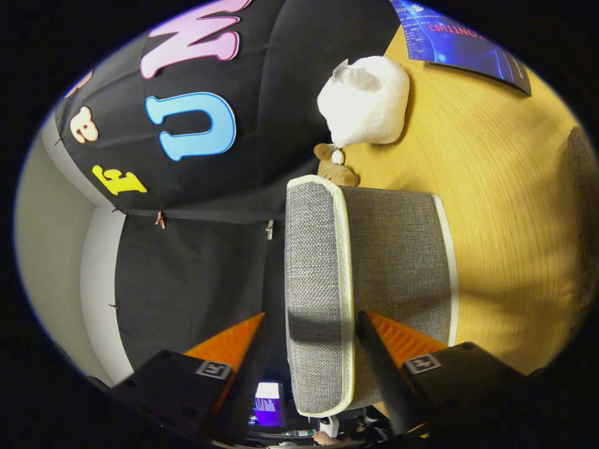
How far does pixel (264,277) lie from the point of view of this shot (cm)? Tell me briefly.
The distance between the lens and pixel (264,277) is 104.1cm.
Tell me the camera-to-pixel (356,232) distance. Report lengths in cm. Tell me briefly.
Pixel (356,232) lies at roughly 17.3cm from the camera.
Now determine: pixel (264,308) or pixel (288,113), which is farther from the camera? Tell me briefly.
Checking pixel (264,308) against pixel (288,113), the farther from the camera turns out to be pixel (264,308).
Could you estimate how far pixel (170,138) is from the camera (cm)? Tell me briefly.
The z-distance from the camera to pixel (170,138) is 57.7cm.
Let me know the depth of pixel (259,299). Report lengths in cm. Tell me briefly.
Pixel (259,299) has a depth from the camera of 100.4cm.
